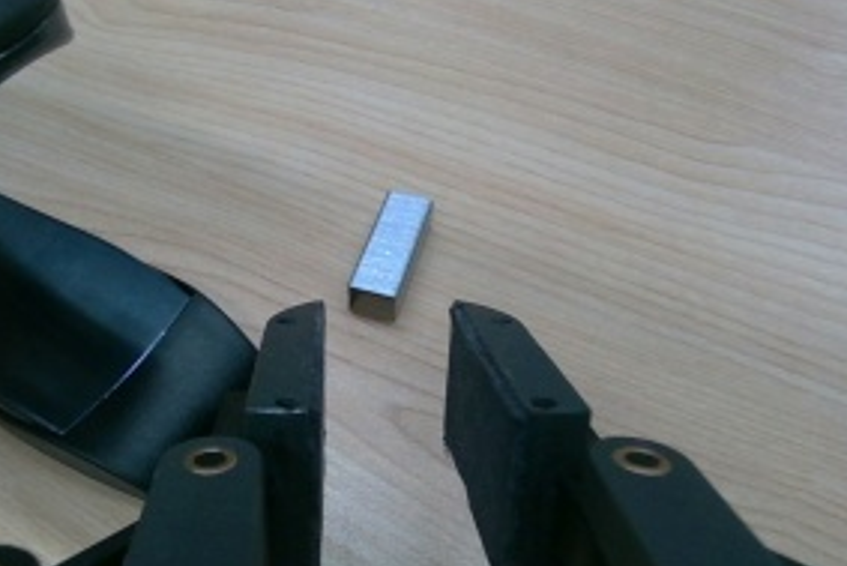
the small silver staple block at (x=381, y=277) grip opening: 13 mm.
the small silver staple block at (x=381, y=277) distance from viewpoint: 162 mm.
